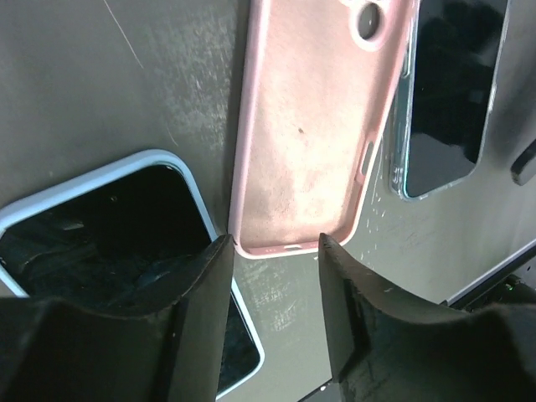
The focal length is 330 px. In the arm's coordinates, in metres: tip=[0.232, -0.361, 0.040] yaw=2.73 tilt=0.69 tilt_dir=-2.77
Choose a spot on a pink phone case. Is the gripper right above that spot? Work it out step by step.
Pink phone case: at (321, 83)
Where the gripper would land: (251, 223)
Error right in the picture ≈ 0.038 m
Error up in the picture ≈ 0.067 m
Picture right, in the arm's axes = (cos(yaw), sin(yaw)) = (cos(2.73), sin(2.73)) = (-0.916, 0.400)
Picture up, in the arm's axes = (-sin(yaw), cos(yaw)) = (-0.400, -0.916)
Move = error right × picture right + error up × picture up = 0.038 × (-0.916, 0.400) + 0.067 × (-0.400, -0.916) = (-0.062, -0.046) m
Target = tip + move = (0.232, -0.361) + (-0.062, -0.046) = (0.170, -0.407) m
Distance to move = √((-0.062)² + (-0.046)²) = 0.077 m
Lined up (within 0.02 m)? 0.077 ≥ 0.02, so no
